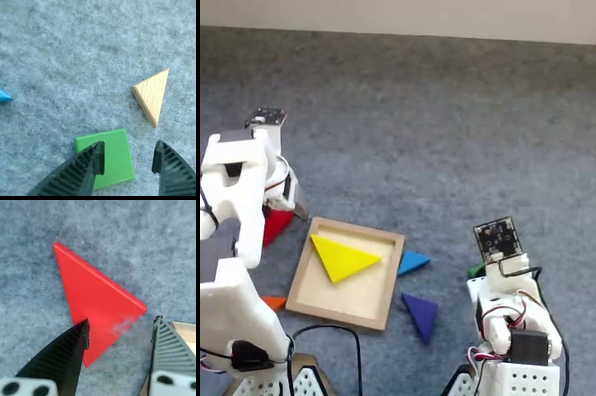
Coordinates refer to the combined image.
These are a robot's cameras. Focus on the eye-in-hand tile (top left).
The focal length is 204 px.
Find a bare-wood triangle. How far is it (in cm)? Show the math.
Pixel: (153, 95)
Edges: (132, 92), (163, 98)
Size in pixels = √((163 − 132)² + (98 − 92)²) = 32 px
Real size ≈ 2.4 cm
Depth = focal length × real size ÷ size in pixels = 204 × 2.4 ÷ 32 = 15.3 cm
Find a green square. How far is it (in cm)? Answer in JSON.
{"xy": [108, 159], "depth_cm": 13.6}
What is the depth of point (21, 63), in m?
0.145
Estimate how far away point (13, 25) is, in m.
0.149
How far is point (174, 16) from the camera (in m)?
0.182
